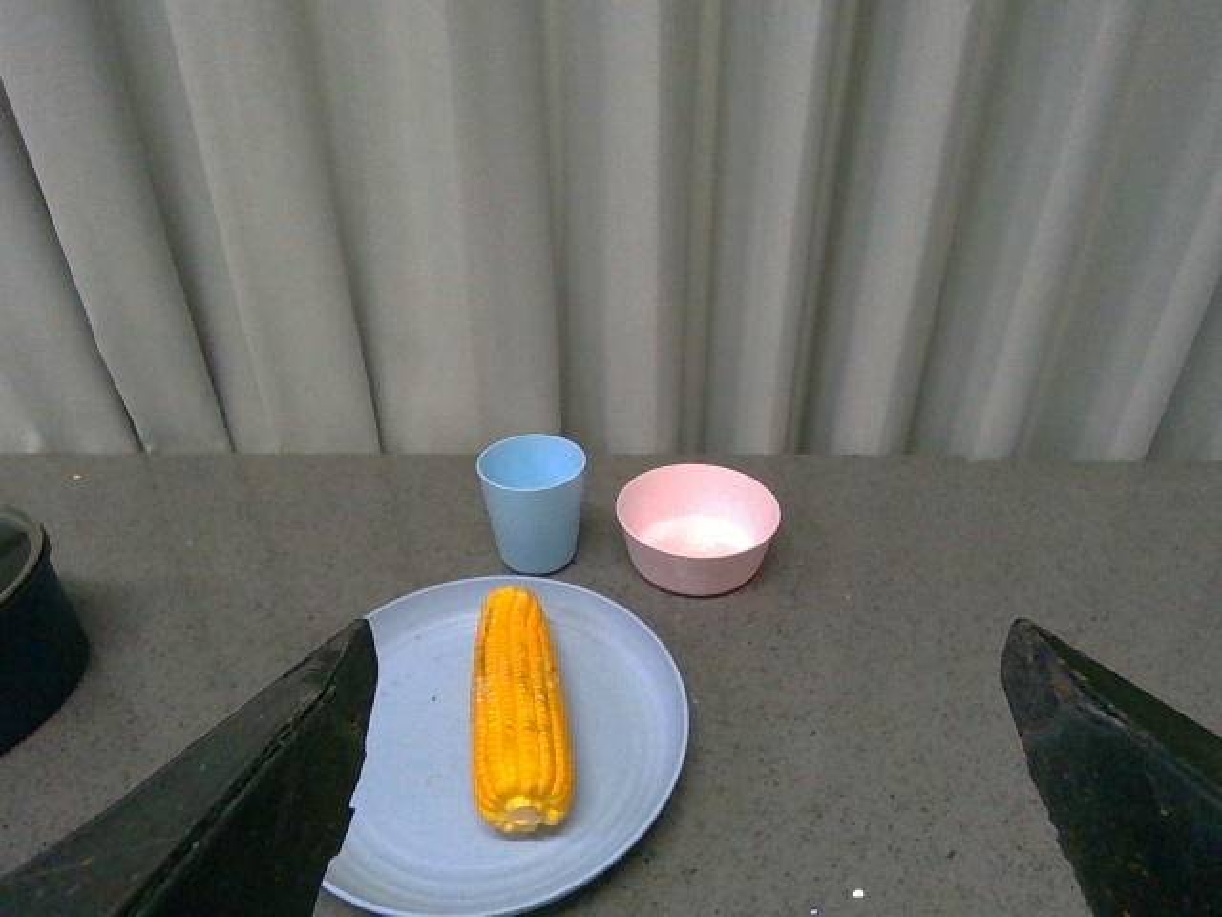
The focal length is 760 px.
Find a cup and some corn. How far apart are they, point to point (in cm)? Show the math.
Cup: at (541, 539), depth ~ 54.0 cm
Corn: at (520, 721), depth ~ 37.9 cm
Offset across the image ~ 7.6 cm
Depth offset = 54.0 - 37.9 = 16.1 cm
Straight-line distance = sqrt(offset across the image**2 + depth offset**2) = sqrt(7.6**2 + 16.1**2) = 17.8 cm
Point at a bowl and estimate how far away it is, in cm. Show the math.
Location: (697, 524)
Opposite edges: (623, 530), (776, 530)
Apparent span = 776 - 623 = 153 px
Physical span ~ 11.3 cm
Distance = focal length * physical span / apparent span = 760 * 11.3 / 153 = 56.1 cm
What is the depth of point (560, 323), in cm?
68.2
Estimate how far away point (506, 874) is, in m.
0.356
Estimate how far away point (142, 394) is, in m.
0.676
